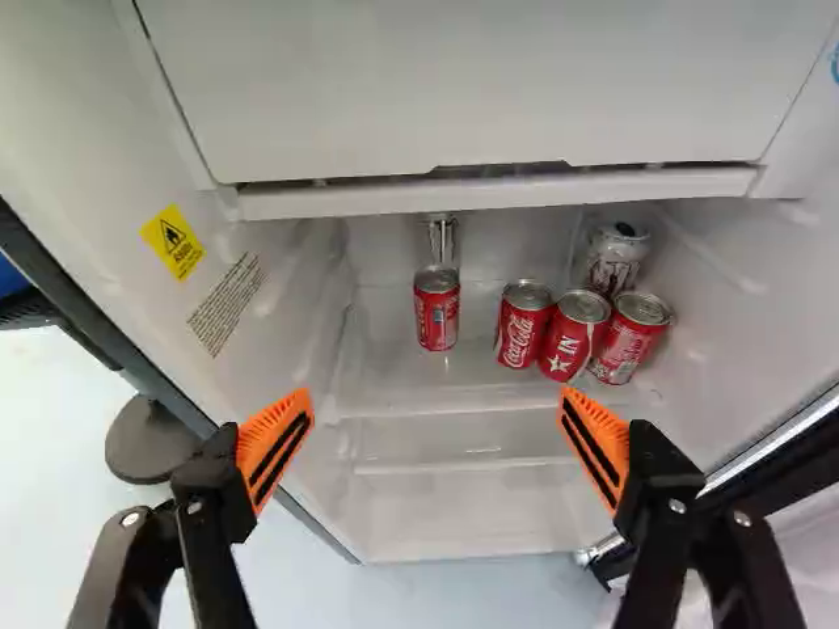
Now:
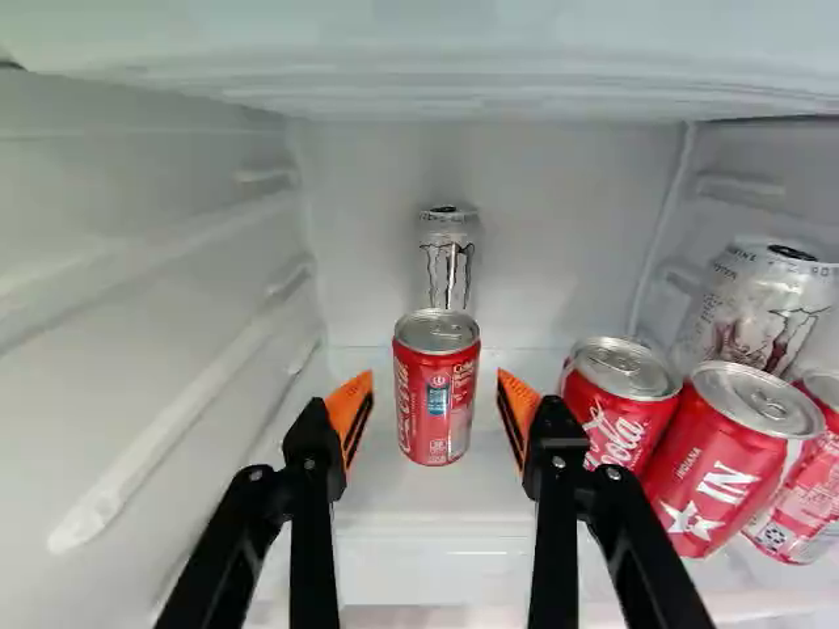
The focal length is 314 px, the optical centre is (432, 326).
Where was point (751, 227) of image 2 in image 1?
[628, 201]
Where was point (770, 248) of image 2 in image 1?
[617, 226]
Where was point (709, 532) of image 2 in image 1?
[566, 368]
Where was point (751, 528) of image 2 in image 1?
[593, 368]
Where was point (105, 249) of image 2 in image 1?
[290, 259]
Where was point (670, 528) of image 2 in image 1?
[551, 368]
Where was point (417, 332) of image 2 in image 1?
[426, 280]
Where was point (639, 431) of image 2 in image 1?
[531, 324]
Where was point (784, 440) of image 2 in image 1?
[587, 324]
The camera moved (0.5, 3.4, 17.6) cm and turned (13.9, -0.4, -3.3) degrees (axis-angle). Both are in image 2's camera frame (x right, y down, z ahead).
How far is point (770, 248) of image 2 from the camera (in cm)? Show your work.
Match in image 1: (617, 226)
Lens distortion: too large to triangulate
Depth ≈ 18.3 cm
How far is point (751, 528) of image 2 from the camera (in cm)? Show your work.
Match in image 1: (593, 368)
Lens distortion: too large to triangulate
Depth ≈ 17.4 cm
